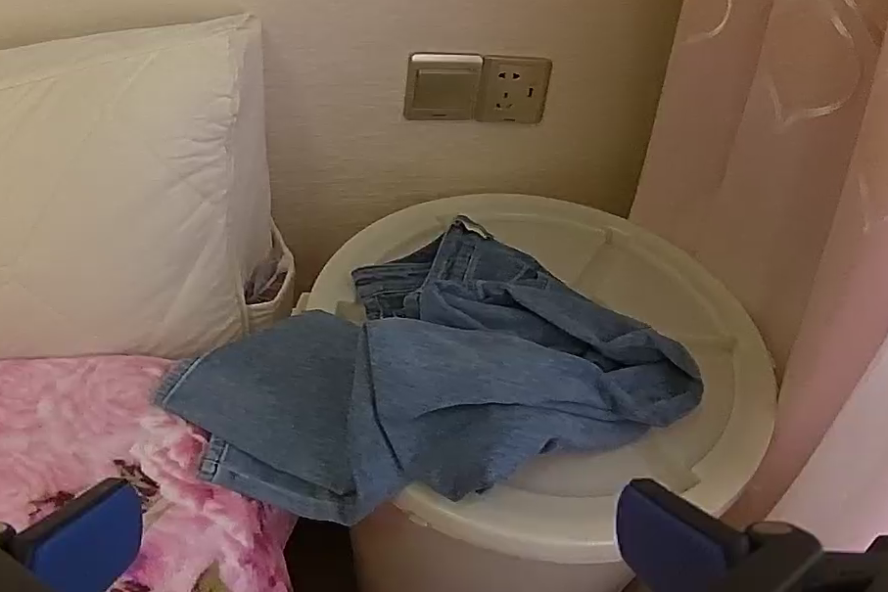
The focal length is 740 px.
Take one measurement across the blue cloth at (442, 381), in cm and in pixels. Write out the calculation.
True size ~ 34.6 cm
Opposite edges: (231, 487), (598, 304)
Size in pixels = sqrt((598 - 231)**2 + (487 - 304)**2) = 410 px
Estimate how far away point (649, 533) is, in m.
0.120
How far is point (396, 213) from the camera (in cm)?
83.1
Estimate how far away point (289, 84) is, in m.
0.768
